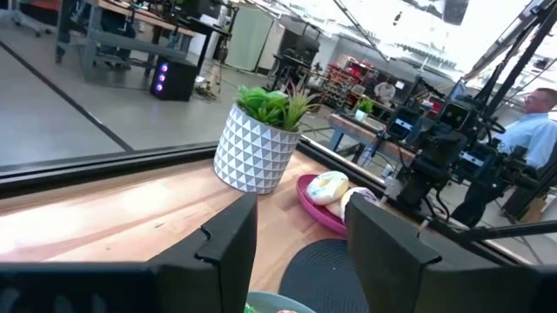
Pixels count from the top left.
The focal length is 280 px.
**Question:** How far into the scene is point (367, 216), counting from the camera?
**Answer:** The camera is 8.2 cm from point (367, 216).

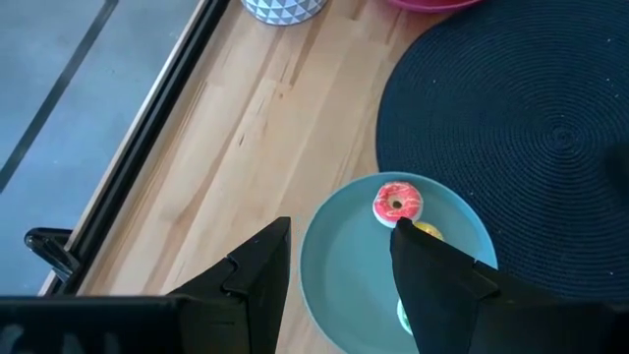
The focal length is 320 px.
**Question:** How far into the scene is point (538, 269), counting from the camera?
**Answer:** The camera is 31.4 cm from point (538, 269).

